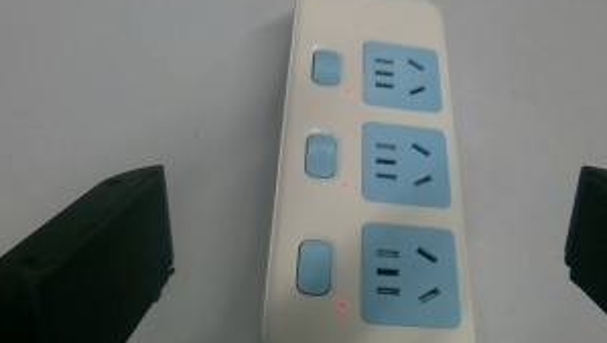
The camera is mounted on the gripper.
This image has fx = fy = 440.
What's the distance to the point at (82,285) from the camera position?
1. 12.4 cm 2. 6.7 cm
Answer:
2
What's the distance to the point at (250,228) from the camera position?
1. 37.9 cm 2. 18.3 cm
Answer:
2
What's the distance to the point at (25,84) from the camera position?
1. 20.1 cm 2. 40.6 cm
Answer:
1
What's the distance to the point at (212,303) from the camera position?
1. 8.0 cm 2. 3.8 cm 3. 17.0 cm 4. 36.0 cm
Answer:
3
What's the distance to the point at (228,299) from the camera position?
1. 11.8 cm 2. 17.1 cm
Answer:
2
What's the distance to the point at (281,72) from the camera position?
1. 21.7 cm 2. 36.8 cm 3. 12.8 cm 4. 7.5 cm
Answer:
1
